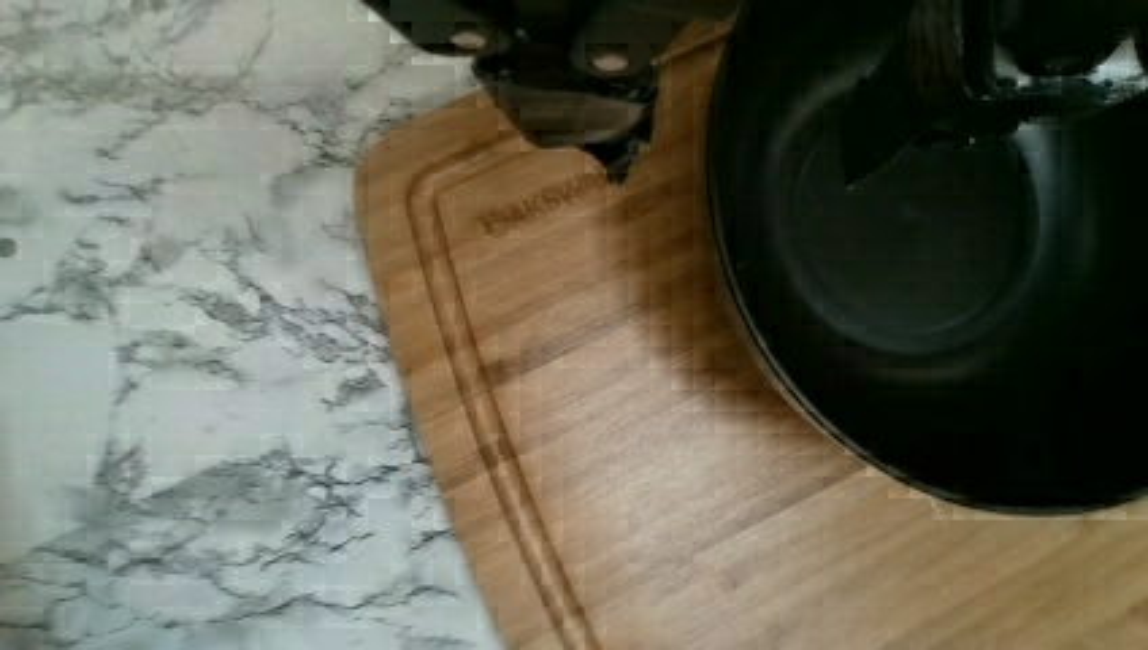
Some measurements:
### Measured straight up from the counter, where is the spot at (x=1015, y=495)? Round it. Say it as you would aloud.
Seven centimetres.

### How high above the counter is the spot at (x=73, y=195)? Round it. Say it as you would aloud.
Zero centimetres.

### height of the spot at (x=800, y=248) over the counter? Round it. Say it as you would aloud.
Two centimetres.

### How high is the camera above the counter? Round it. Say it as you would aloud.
Twenty-seven centimetres.

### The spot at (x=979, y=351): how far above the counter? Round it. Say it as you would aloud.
Two centimetres.

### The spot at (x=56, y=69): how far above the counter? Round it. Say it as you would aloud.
Zero centimetres.

